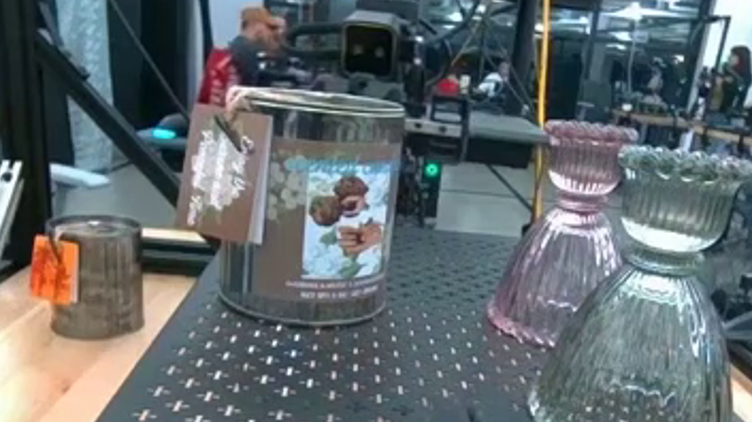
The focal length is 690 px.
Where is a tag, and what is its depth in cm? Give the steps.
Location: (54, 271)
Edge pixels: (54, 250), (54, 303)
Apparent size = 303 - 250 = 53 px
Actual size ≈ 4.4 cm
Distance from the camera = focal length * actual size / apparent size = 690 * 4.4 / 53 = 57.3 cm
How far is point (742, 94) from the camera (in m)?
4.33
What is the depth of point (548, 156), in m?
0.30
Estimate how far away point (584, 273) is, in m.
0.30
